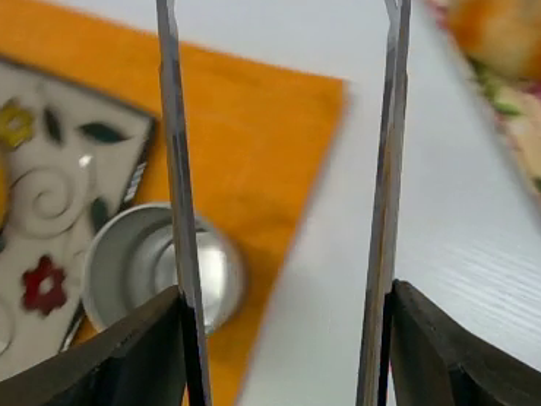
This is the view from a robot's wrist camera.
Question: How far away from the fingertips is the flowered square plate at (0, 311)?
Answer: about 299 millimeters

